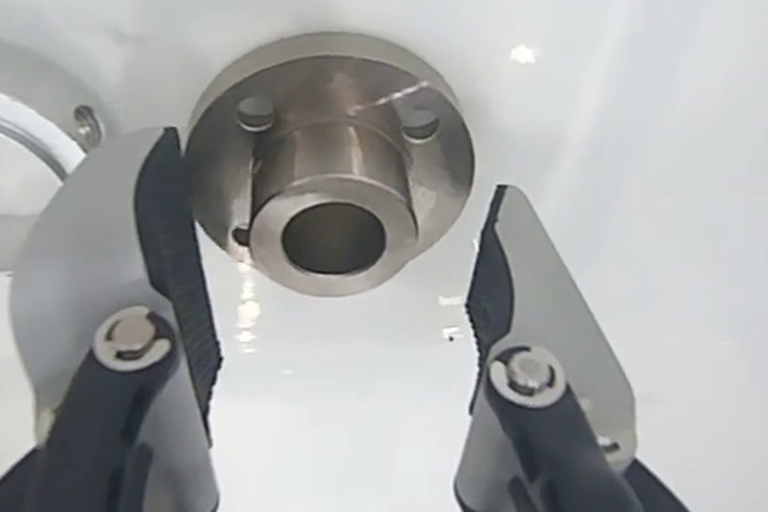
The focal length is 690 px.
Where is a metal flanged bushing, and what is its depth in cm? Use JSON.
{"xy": [330, 156], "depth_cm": 11.5}
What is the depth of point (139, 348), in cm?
8.6
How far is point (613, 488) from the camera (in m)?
0.08
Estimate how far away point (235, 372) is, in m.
0.18
